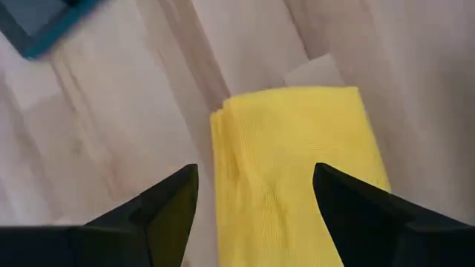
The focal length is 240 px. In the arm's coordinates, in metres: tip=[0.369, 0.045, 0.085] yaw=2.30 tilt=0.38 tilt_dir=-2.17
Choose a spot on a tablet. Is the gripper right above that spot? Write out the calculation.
Tablet: pixel (37, 21)
Where the gripper would land: (259, 158)
Error right in the picture ~ -0.187 m
Error up in the picture ~ 0.115 m
Picture right, in the arm's axes = (cos(yaw), sin(yaw)) = (cos(2.30), sin(2.30)) = (-0.666, 0.746)
Picture up, in the arm's axes = (-sin(yaw), cos(yaw)) = (-0.746, -0.666)
Move = error right * picture right + error up * picture up = -0.187 * (-0.666, 0.746) + 0.115 * (-0.746, -0.666) = (0.039, -0.216) m
Goal = tip + move = (0.369, 0.045) + (0.039, -0.216) = (0.408, -0.171) m
Length of the move = sqrt(0.039**2 + (-0.216)**2) = 0.219 m
Lined up (within 0.02 m)? 0.219 >= 0.02, so no
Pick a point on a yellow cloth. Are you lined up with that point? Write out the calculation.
Yellow cloth: pixel (284, 130)
Where the gripper would land: (259, 158)
Error right in the picture ~ 0.019 m
Error up in the picture ~ 0.023 m
Picture right, in the arm's axes = (cos(yaw), sin(yaw)) = (cos(2.30), sin(2.30)) = (-0.666, 0.746)
Picture up, in the arm's axes = (-sin(yaw), cos(yaw)) = (-0.746, -0.666)
Move = error right * picture right + error up * picture up = 0.019 * (-0.666, 0.746) + 0.023 * (-0.746, -0.666) = (-0.030, -0.001) m
Goal = tip + move = (0.369, 0.045) + (-0.030, -0.001) = (0.339, 0.044) m
Length of the move = sqrt((-0.030)**2 + (-0.001)**2) = 0.030 m
Lined up (within 0.02 m)? 0.030 >= 0.02, so no
